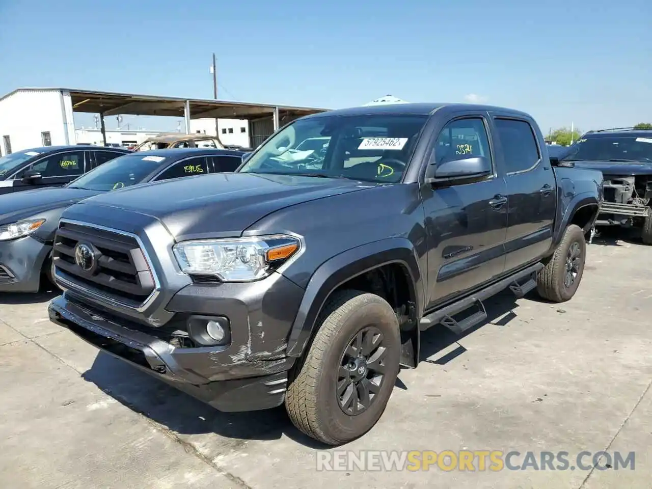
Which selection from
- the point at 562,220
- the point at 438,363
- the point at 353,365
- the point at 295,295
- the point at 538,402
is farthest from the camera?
the point at 562,220

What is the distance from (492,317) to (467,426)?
2171 millimetres

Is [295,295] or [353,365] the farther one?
[353,365]

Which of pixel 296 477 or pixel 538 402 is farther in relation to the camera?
pixel 538 402

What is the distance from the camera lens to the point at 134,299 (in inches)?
99.0

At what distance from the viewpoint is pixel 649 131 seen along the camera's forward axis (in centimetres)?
928

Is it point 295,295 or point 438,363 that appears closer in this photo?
point 295,295

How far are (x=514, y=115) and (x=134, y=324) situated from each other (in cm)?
366

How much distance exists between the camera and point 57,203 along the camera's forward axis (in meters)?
5.38

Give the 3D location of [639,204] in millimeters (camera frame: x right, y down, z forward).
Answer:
(5009, -640, 8258)

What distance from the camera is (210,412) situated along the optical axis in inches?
130

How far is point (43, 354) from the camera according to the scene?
4.20m

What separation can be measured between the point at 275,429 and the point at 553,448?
5.23 ft

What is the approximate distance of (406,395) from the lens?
3523 millimetres

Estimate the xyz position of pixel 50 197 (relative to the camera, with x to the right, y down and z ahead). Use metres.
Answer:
(-2.95, -0.50, 5.53)

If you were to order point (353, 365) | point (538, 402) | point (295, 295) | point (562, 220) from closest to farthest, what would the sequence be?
1. point (295, 295)
2. point (353, 365)
3. point (538, 402)
4. point (562, 220)

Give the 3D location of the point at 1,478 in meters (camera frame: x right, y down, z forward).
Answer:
(-1.67, 1.20, 2.65)

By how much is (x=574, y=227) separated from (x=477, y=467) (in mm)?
3458

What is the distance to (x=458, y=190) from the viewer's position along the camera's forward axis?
11.4ft

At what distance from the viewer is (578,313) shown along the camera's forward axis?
523 centimetres

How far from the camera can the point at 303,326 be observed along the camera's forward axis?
2.44 m

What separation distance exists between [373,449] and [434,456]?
0.34 m

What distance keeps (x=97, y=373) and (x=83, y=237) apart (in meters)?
1.52
